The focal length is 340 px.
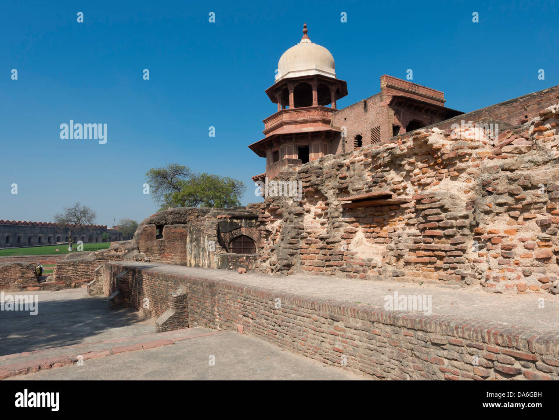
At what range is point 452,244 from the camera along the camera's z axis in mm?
5380

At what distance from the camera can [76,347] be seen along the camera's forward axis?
223 inches

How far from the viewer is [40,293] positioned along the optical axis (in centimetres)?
1507

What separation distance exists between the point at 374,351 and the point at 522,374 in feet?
4.53

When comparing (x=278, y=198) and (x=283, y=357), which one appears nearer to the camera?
(x=283, y=357)

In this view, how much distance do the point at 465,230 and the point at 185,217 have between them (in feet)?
55.2

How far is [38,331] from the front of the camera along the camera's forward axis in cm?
842

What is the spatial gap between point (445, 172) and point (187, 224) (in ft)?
52.2

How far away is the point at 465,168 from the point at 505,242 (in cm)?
142

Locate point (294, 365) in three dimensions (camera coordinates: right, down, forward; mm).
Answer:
(190, 1968, 4274)

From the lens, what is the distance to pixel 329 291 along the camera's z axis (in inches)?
216

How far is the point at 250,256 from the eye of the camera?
10310 mm

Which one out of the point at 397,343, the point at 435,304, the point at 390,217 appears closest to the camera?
the point at 397,343

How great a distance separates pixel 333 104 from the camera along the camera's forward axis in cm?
2353

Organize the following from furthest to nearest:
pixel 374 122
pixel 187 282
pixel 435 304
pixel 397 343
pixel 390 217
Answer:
pixel 374 122, pixel 187 282, pixel 390 217, pixel 435 304, pixel 397 343

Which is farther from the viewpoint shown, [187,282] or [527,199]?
[187,282]

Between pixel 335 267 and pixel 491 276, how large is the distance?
127 inches

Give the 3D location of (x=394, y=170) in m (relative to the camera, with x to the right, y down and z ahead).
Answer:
(2.28, -0.78, 6.73)

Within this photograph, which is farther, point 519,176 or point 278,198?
point 278,198

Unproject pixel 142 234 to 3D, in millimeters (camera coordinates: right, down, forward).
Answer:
(-7692, 1379, 18929)

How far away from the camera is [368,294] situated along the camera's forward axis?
5.13 metres

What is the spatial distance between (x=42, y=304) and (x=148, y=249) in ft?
22.9

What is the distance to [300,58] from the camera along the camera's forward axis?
24.6 meters
